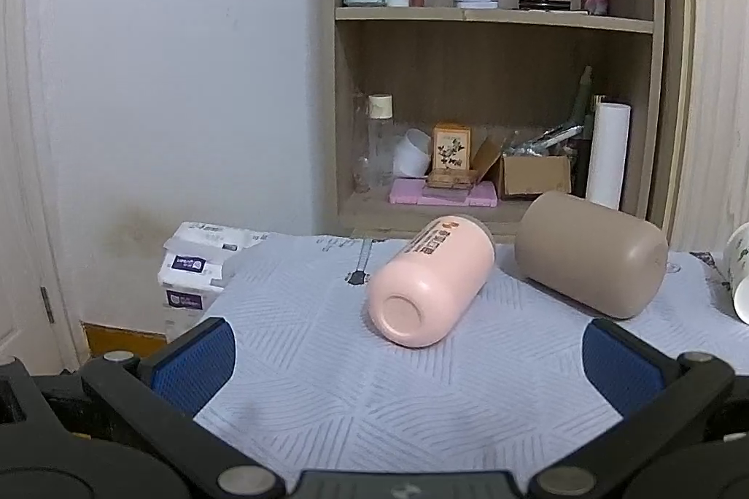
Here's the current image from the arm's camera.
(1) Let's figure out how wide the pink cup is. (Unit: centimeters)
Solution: The true width of the pink cup is 5.7 centimeters.
